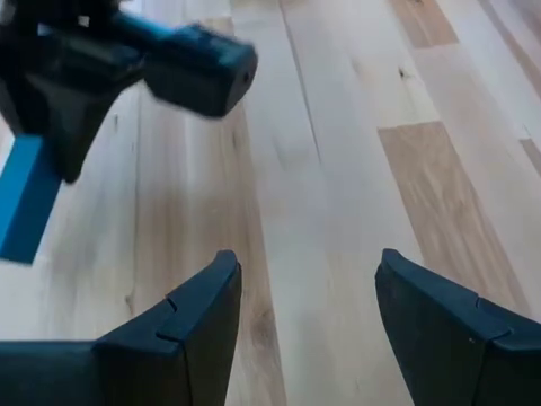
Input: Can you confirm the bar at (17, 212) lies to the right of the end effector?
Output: Nope
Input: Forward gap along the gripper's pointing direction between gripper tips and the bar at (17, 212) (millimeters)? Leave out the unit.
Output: 61
